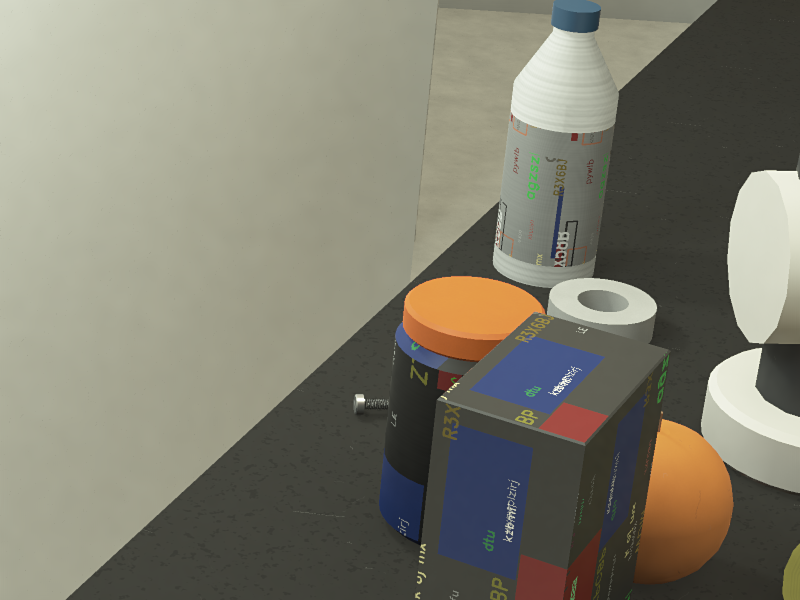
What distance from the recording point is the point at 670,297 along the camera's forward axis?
128.1 centimetres

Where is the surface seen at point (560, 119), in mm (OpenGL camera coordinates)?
(100, 112, -1229)

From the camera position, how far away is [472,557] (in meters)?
0.786

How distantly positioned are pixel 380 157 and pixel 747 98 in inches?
23.18

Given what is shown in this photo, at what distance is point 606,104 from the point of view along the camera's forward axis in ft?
4.049

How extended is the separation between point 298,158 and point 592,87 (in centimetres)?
75.0

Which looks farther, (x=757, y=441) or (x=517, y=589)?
(x=757, y=441)

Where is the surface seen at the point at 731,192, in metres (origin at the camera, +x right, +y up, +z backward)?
(0.245, 0.080, -1.461)

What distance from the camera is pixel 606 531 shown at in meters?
0.807

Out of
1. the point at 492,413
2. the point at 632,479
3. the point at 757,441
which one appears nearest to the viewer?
the point at 492,413

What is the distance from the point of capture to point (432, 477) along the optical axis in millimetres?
781

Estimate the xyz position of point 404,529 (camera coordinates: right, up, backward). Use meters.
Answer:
(0.002, -0.114, -0.977)

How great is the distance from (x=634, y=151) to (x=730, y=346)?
33.3 centimetres

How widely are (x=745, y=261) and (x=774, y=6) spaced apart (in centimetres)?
91.4

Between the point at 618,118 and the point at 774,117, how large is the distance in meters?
0.137

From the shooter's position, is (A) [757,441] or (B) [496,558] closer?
(B) [496,558]

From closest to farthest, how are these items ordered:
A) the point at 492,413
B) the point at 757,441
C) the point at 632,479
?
the point at 492,413 → the point at 632,479 → the point at 757,441

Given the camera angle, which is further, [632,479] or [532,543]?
[632,479]

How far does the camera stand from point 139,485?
70.33 inches

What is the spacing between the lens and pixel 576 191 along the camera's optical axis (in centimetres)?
125.1

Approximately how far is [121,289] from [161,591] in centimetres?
75.7

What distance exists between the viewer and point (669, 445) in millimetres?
940

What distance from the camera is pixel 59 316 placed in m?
1.570
